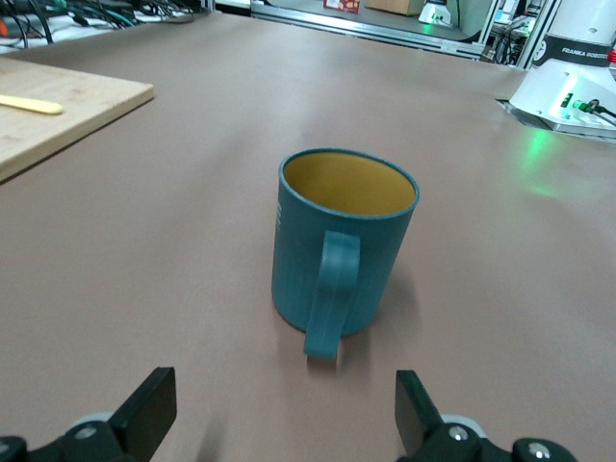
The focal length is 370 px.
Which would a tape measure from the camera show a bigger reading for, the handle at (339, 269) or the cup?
the cup
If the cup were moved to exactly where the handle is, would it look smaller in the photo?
no
